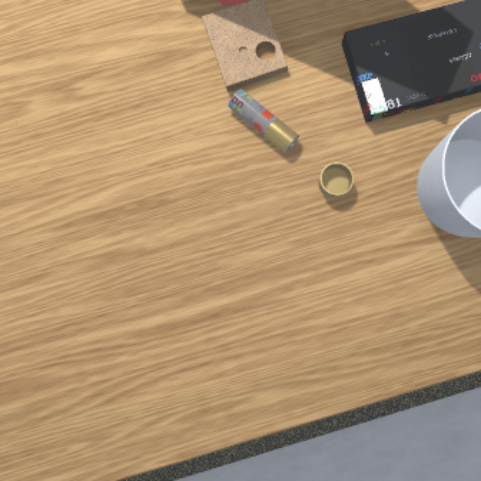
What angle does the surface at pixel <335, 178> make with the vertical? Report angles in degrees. 89
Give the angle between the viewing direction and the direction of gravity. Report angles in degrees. 5
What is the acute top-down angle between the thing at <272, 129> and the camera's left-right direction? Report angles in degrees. 40
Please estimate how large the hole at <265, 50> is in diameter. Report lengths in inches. 0.8
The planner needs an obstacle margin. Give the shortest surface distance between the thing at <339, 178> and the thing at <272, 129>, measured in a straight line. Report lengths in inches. 1.4
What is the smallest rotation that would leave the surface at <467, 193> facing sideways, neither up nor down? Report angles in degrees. 90
